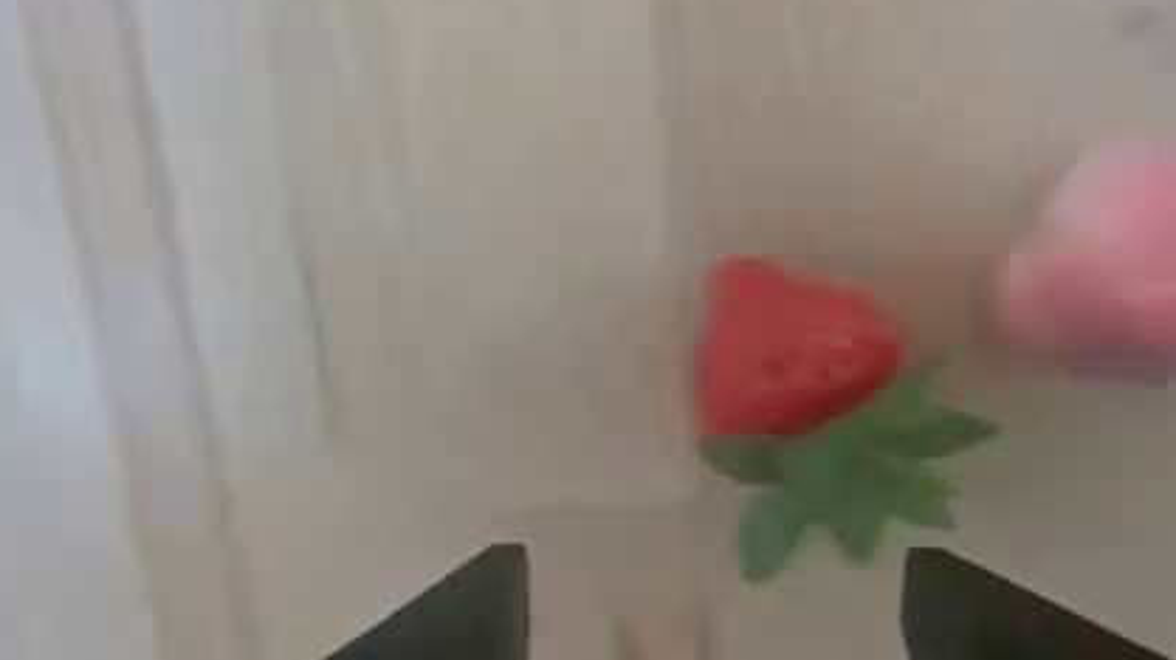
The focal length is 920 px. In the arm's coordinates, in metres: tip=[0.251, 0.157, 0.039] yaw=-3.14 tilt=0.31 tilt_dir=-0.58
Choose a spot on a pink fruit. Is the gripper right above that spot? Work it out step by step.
Pink fruit: pixel (1146, 258)
Going straight down, the gripper lands at: (765, 532)
Error right in the image ≈ 0.045 m
Error up in the image ≈ 0.041 m
Image right, in the arm's axes = (cos(yaw), sin(yaw)) = (cos(-3.14), sin(-3.14)) = (-1.000, -0.002)
Image up, in the arm's axes = (-sin(yaw), cos(yaw)) = (0.002, -1.000)
Move = error right × image right + error up × image up = 0.045 × (-1.000, -0.002) + 0.041 × (0.002, -1.000) = (-0.045, -0.041) m
Target = tip + move = (0.251, 0.157) + (-0.045, -0.041) = (0.206, 0.116) m
Distance to move = √((-0.045)² + (-0.041)²) = 0.061 m
Lined up (within 0.02 m)? 0.061 ≥ 0.02, so no
